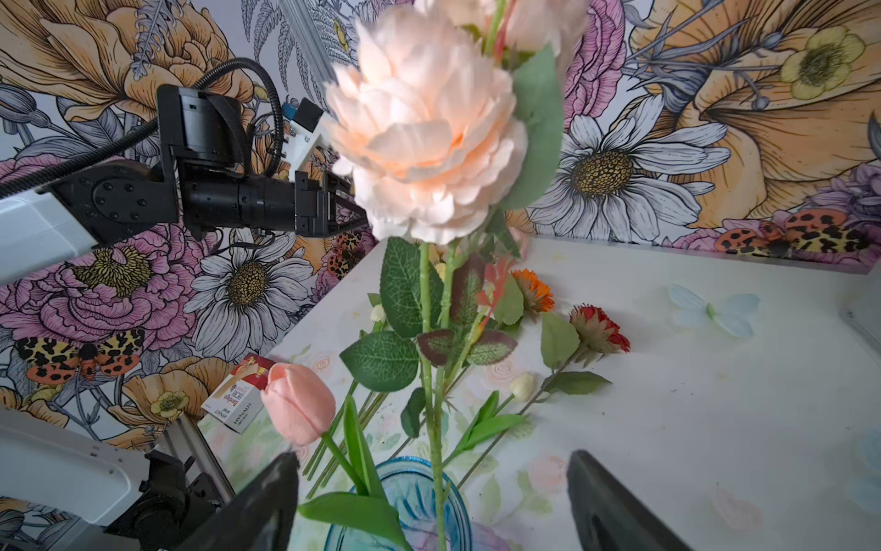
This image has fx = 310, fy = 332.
Measured point to point, the salmon-pink tulip near (298, 396) and the vase near (405, 473) are 0.10 metres apart.
From the image, the width of the salmon-pink tulip near (298, 396) is estimated at 0.04 metres.
Weighing the salmon-pink tulip near (298, 396) against the vase near (405, 473) for camera distance, the nearer is the salmon-pink tulip.
